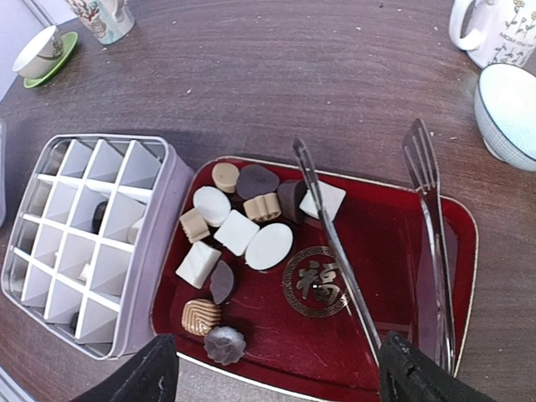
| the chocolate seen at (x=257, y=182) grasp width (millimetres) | 31 |
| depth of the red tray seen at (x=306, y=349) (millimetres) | 192 |
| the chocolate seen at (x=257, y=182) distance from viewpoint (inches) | 8.9 |
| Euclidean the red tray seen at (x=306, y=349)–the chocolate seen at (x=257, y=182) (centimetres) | 13.6 |
